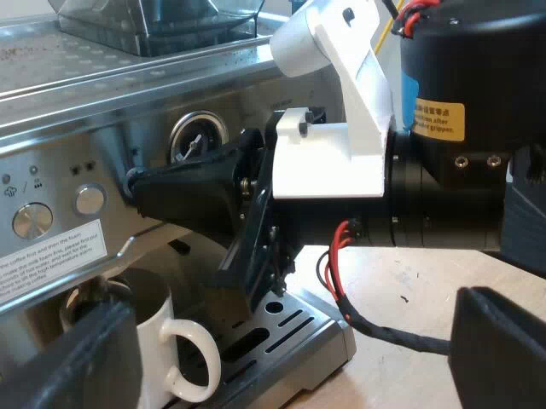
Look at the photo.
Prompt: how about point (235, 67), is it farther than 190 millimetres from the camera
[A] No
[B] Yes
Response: B

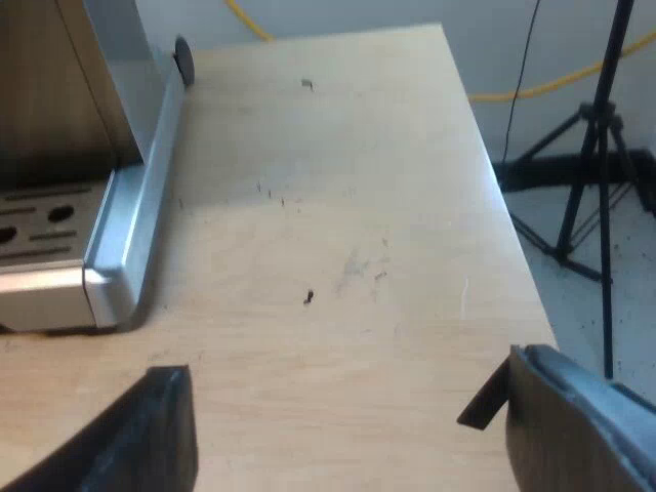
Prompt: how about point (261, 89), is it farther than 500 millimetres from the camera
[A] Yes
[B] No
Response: A

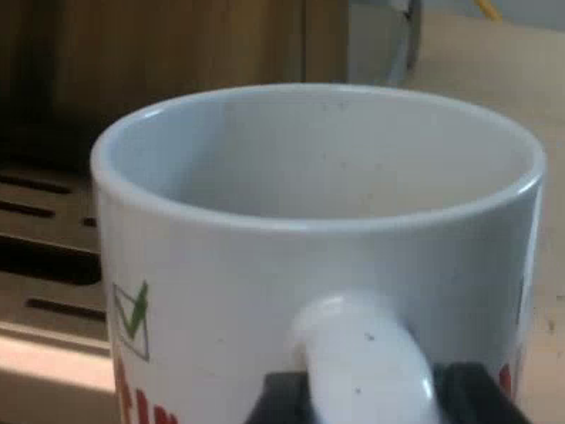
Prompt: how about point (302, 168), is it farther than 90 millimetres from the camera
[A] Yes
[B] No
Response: A

